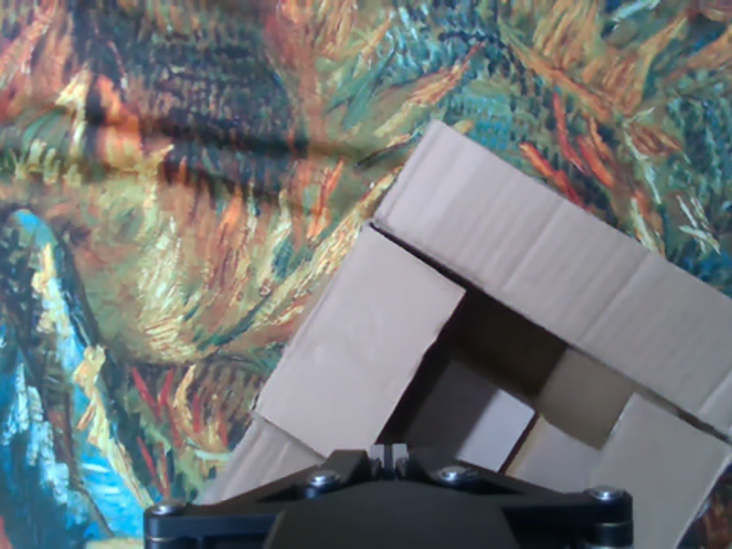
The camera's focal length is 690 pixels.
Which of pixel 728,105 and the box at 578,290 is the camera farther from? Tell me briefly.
pixel 728,105

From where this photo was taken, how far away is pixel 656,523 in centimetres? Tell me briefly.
32.6cm, roughly.

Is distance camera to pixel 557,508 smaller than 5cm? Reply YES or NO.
NO

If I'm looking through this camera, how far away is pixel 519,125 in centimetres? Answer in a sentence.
That's 45.2cm.

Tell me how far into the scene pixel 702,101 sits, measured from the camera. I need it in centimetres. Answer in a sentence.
I'd say 44.5cm.

